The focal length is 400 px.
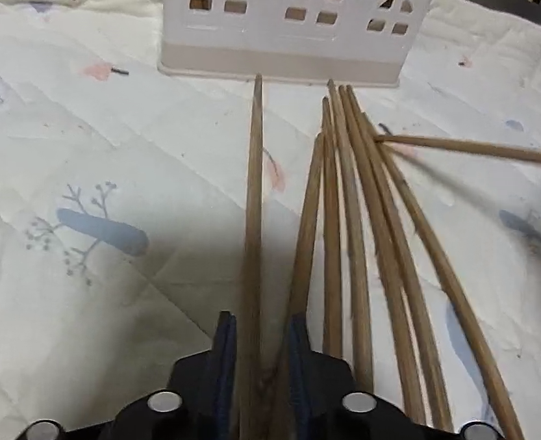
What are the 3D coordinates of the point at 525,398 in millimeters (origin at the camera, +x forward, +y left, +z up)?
(151, -125, -86)

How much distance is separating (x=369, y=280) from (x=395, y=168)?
8.1 cm

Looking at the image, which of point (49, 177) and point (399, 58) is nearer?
point (49, 177)

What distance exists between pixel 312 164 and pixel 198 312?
10.8cm

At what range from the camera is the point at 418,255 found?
19.6cm

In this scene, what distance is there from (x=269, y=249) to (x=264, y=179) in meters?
0.045

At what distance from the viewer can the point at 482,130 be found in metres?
0.296

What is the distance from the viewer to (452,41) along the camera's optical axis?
38.3 cm

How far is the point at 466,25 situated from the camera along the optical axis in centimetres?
38.0

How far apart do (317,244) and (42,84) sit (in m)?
0.204

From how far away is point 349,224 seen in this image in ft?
0.649

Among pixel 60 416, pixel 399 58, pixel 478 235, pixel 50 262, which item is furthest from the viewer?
pixel 399 58

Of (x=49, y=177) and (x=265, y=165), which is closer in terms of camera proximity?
(x=49, y=177)

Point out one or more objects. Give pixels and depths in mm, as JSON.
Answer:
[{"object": "pale yellow quilted cloth", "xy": [12, 168], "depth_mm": 178}]

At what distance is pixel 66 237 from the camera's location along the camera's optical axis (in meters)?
0.162

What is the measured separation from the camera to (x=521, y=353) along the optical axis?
168 mm

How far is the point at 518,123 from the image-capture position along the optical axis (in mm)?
326

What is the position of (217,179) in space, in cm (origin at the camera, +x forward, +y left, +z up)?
(20.3, 2.7, 2.1)
